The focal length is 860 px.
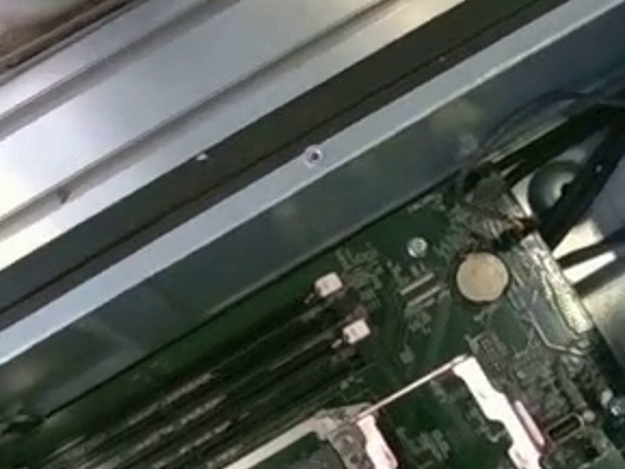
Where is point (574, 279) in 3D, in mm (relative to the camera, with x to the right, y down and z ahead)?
(108, 19, 358)

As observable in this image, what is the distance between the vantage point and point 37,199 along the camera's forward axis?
1.216 feet

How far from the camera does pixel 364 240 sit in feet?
1.133

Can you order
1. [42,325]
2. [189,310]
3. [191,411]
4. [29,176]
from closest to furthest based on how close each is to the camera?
[42,325]
[189,310]
[191,411]
[29,176]

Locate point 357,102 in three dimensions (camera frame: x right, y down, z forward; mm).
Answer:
(10, -29, 200)

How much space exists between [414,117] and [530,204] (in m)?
0.179

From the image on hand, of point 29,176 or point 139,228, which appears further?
point 29,176

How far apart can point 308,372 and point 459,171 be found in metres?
0.100

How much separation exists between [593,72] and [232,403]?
183 millimetres

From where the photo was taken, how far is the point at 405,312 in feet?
1.115

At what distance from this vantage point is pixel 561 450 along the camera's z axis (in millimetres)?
329

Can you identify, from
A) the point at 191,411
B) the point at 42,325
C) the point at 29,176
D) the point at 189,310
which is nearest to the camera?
the point at 42,325

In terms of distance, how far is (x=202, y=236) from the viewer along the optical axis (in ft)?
0.637

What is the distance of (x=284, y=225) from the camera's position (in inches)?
10.75

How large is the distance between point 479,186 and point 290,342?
0.320ft

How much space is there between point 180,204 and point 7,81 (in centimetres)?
22.3

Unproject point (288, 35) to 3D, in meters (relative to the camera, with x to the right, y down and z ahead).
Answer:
(-0.011, -0.085, 0.388)

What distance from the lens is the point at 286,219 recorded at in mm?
267

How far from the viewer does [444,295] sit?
13.43 inches

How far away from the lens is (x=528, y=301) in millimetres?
341

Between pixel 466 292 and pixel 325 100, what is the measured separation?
0.156 m

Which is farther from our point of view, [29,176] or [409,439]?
[29,176]
